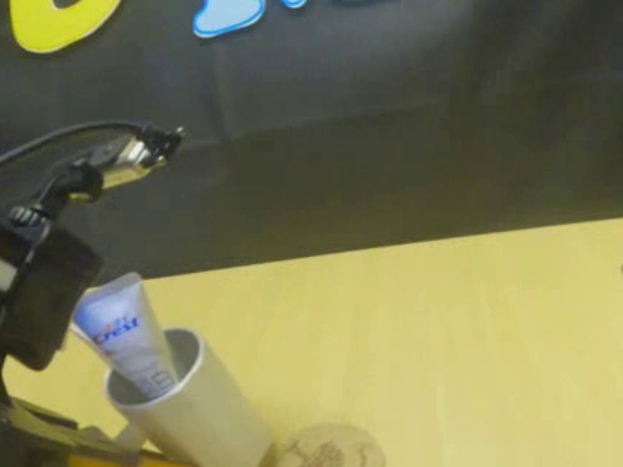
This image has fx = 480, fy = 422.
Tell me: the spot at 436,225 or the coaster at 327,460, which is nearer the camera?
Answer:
coaster at 327,460
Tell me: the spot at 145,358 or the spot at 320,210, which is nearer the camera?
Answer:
spot at 145,358
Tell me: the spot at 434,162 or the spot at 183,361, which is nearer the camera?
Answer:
spot at 183,361
